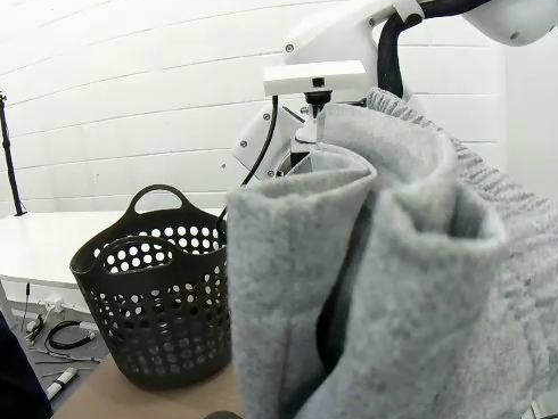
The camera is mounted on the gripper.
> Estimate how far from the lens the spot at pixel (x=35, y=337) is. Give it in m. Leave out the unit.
2.06
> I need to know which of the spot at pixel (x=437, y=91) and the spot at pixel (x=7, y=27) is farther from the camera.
spot at pixel (x=7, y=27)
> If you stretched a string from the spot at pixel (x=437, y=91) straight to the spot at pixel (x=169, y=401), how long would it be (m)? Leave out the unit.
1.52
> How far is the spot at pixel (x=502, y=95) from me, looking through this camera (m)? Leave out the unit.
1.50
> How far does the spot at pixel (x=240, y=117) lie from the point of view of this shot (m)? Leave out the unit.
1.72
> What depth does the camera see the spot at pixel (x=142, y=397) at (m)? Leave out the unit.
0.51
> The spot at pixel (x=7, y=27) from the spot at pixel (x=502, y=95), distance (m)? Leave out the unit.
2.52
